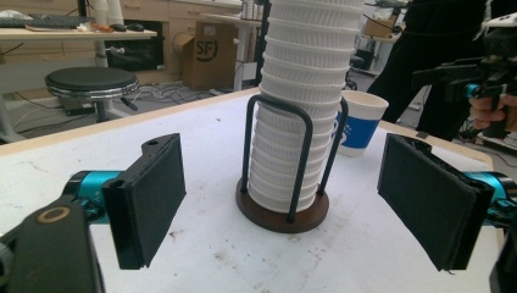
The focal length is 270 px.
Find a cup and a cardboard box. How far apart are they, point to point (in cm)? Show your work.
Cup: pixel (367, 105), depth ≈ 38.6 cm
Cardboard box: pixel (207, 49), depth ≈ 255.3 cm
Difference across the image ≈ 109.1 cm
Depth difference = 255.3 - 38.6 = 216.7 cm
Total distance = sqrt(difference across the image^2 + depth difference^2) = sqrt(109.1^2 + 216.7^2) = 242.6 cm
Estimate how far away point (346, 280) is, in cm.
22.6
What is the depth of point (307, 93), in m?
0.22
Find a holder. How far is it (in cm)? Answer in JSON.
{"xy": [272, 220], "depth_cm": 26.7}
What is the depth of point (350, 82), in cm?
333.5
